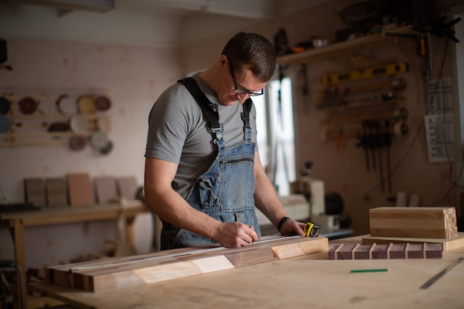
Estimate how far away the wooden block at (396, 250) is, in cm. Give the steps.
Edges: (389, 251), (405, 251)
True size ≈ 5.5 cm
Size in pixels = 405 - 389 = 16 px
Focal length ≈ 540 px
Distance = focal length × true size / size in pixels = 540 × 5.5 / 16 = 185.6 cm
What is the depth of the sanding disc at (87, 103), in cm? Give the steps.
Edges: (86, 94), (86, 114)
True size ≈ 24.3 cm
Size in pixels = 114 - 94 = 20 px
Distance = focal length × true size / size in pixels = 540 × 24.3 / 20 = 656.1 cm
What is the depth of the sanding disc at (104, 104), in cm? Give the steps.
Edges: (94, 103), (111, 103)
True size ≈ 21.3 cm
Size in pixels = 111 - 94 = 17 px
Distance = focal length × true size / size in pixels = 540 × 21.3 / 17 = 676.6 cm
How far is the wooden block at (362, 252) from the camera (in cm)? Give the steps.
Edges: (354, 252), (369, 252)
True size ≈ 5.3 cm
Size in pixels = 369 - 354 = 15 px
Distance = focal length × true size / size in pixels = 540 × 5.3 / 15 = 190.8 cm
